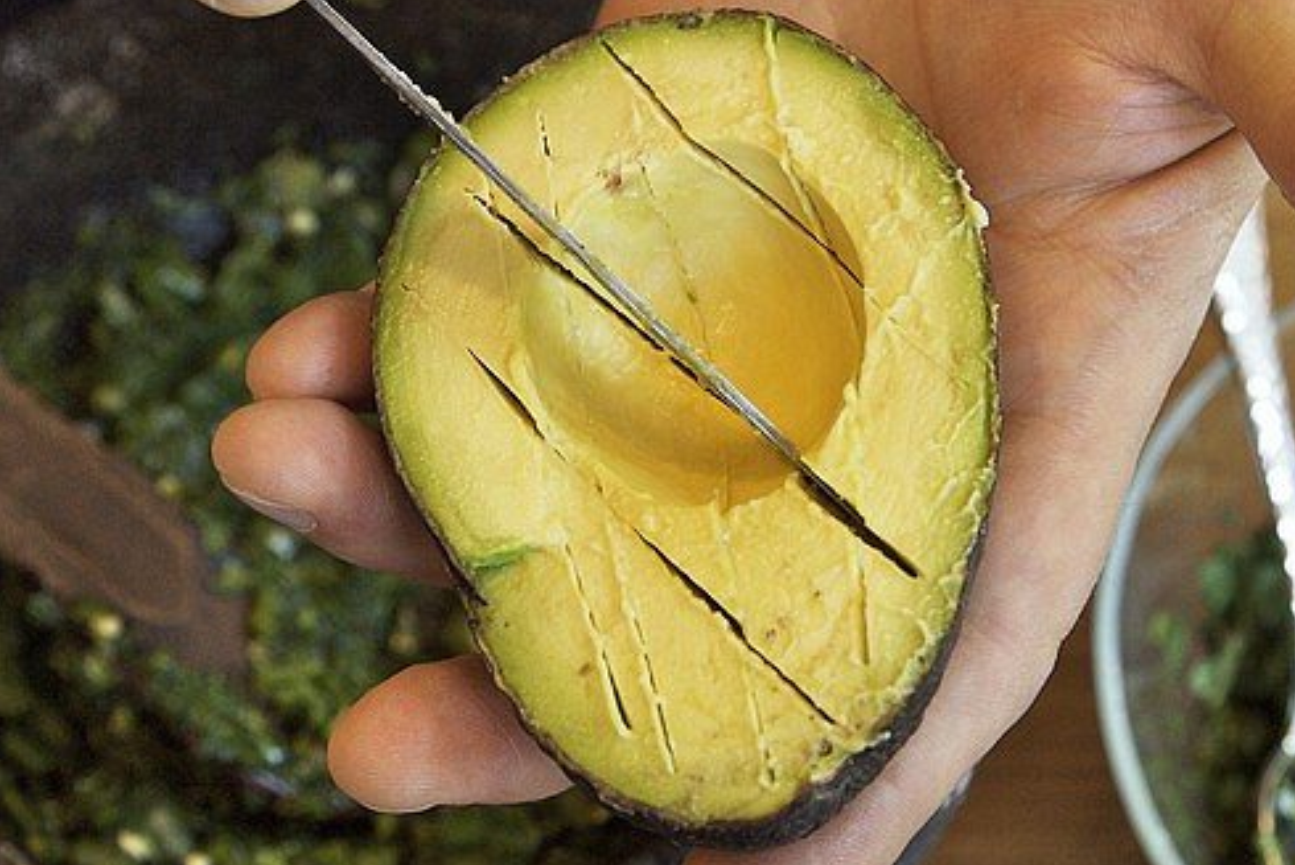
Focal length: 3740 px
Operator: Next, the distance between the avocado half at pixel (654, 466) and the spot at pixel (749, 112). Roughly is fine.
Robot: 47 millimetres
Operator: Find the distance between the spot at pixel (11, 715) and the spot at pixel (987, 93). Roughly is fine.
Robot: 166 millimetres
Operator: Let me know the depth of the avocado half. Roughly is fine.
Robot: 466 millimetres
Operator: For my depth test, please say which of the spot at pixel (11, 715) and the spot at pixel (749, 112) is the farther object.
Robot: The spot at pixel (11, 715)
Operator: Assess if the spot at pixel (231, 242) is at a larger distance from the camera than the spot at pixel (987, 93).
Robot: Yes
